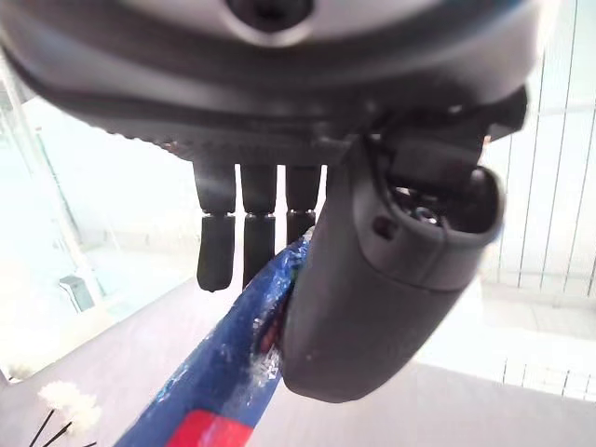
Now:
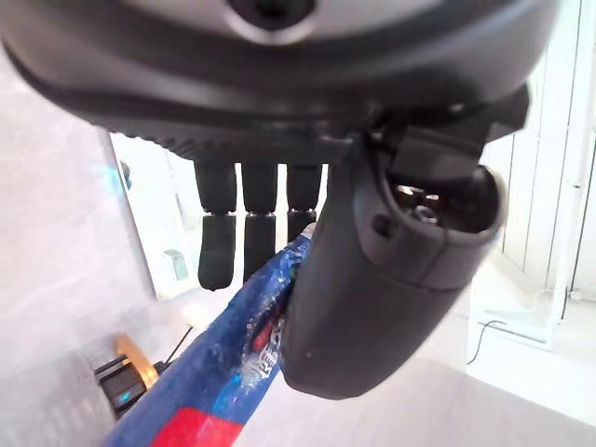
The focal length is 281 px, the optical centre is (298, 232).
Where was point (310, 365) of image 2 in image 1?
on the gripper
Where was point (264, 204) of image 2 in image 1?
on the gripper
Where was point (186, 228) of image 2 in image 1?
moved
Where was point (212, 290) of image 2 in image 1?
on the gripper
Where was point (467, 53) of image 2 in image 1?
on the gripper
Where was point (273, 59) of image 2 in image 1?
on the gripper
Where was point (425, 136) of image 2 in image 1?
on the gripper
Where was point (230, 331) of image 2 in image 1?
on the gripper
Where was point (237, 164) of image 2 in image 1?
on the gripper
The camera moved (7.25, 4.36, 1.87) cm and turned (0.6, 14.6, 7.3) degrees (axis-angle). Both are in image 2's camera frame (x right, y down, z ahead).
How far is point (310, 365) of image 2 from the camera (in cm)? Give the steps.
Match in image 1: it moves with the camera, so can't triangulate
Depth ≈ 9.0 cm
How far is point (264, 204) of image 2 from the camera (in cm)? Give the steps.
Match in image 1: it moves with the camera, so can't triangulate
Depth ≈ 6.9 cm
